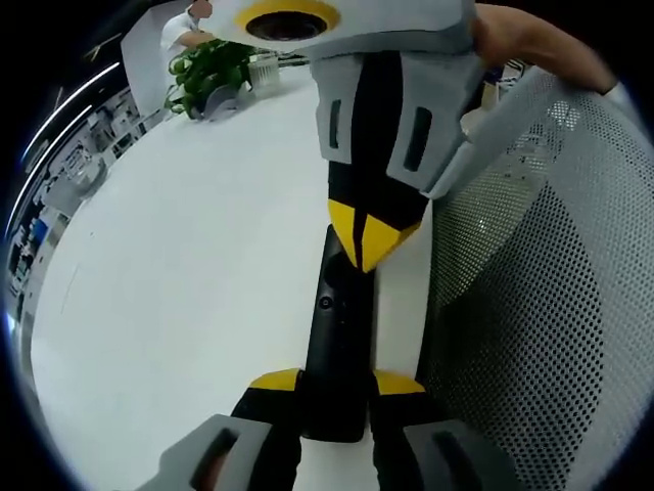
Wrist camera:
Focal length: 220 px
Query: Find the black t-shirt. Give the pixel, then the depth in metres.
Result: The camera can't see the black t-shirt from here.
Query: Is a white table in the frame?
Result: Yes
Query: Where in the image do you see the long black remote, and how far from the camera (in metres)?
Result: (332,327), 0.132 meters
